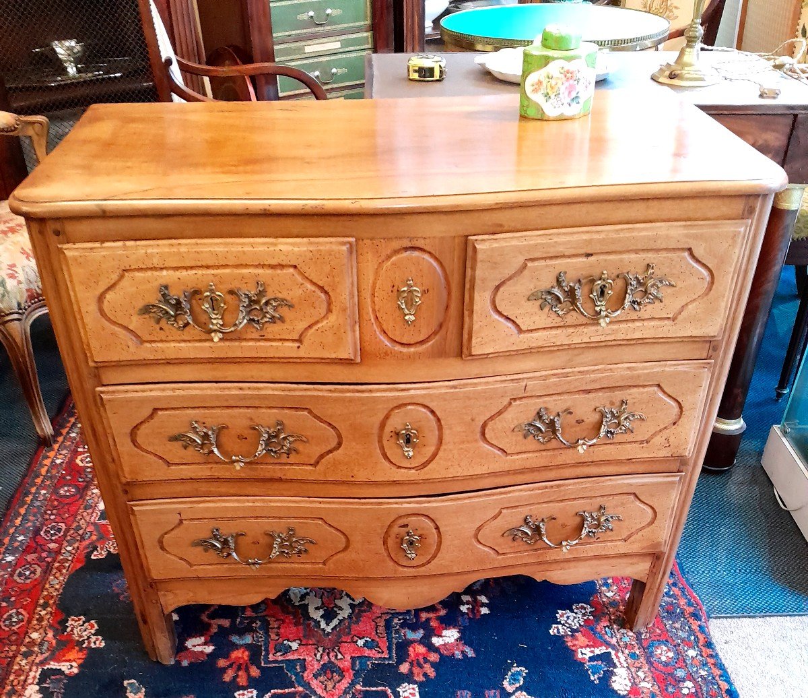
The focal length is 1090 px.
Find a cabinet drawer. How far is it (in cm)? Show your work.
Pixel: (409, 430)
Endpoints: (114, 439), (700, 420)
Size in pixels = sqrt((700 - 114)^2 + (439 - 420)^2) = 586 px
Physical size ≈ 94.4 cm
Distance from the camera = focal length * physical size / size in pixels = 1090 * 94.4 / 586 = 175.6 cm
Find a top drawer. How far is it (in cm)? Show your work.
Pixel: (215, 298)
Endpoints: (72, 294), (355, 301)
Size in pixels = sqrt((355 - 72)^2 + (301 - 294)^2) = 283 px
Physical size ≈ 41.8 cm
Distance from the camera = focal length * physical size / size in pixels = 1090 * 41.8 / 283 = 161.0 cm
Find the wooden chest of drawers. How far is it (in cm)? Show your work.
Pixel: (396, 337)
Endpoints: (63, 354), (736, 326)
Size in pixels = sqrt((736 - 63)^2 + (354 - 326)^2) = 674 px
Physical size ≈ 104.9 cm
Distance from the camera = focal length * physical size / size in pixels = 1090 * 104.9 / 674 = 169.6 cm
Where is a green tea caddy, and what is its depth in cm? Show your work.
Pixel: (558, 76)
Endpoints: (546, 119), (570, 29)
Size in pixels = sqrt((570 - 546)^2 + (119 - 29)^2) = 93 px
Physical size ≈ 15.0 cm
Distance from the camera = focal length * physical size / size in pixels = 1090 * 15.0 / 93 = 175.8 cm
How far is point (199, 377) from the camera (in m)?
1.682
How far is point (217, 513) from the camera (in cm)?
181.1
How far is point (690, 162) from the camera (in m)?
1.636
